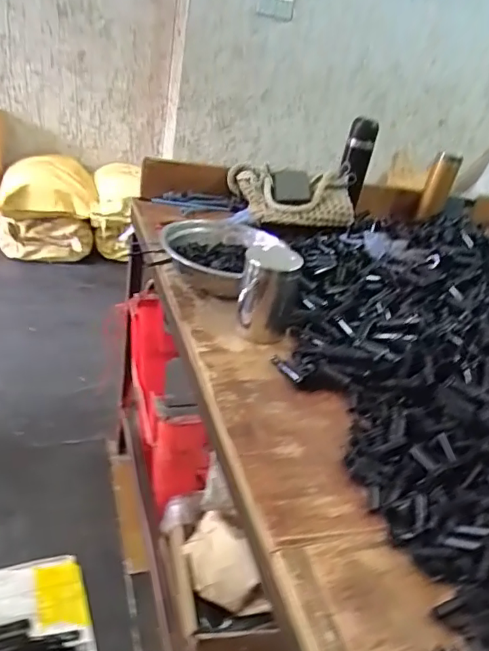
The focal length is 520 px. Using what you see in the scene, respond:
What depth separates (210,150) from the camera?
258.0cm

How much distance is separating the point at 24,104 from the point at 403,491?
2.459 meters

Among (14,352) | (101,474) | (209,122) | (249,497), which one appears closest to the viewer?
(249,497)

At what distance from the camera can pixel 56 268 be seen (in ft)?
7.438

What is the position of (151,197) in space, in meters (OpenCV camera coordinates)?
(-0.202, -0.280, 1.147)

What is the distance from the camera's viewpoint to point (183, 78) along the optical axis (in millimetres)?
2497

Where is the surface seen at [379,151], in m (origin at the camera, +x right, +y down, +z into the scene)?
(0.704, -0.905, 2.746)

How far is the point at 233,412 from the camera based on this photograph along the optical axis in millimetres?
599

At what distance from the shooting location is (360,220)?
3.770 feet

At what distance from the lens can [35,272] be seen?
2190 millimetres

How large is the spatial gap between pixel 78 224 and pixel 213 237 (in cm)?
150.4

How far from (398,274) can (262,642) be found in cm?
67.5

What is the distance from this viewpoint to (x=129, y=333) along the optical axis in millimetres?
1175

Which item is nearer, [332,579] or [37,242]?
[332,579]

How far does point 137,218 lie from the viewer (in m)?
1.088

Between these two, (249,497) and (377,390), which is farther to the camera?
(377,390)

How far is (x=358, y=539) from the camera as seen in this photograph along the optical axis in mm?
480

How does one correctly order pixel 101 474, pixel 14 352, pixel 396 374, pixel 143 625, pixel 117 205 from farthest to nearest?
pixel 117 205 > pixel 14 352 > pixel 101 474 > pixel 143 625 > pixel 396 374

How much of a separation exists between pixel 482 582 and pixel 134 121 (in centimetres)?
252.1

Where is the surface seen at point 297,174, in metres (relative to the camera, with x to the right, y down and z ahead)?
(0.115, -0.324, 1.130)

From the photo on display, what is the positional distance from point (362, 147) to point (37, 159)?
1.720m

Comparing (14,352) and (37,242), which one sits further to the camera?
(37,242)

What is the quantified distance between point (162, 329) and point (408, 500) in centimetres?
79.5
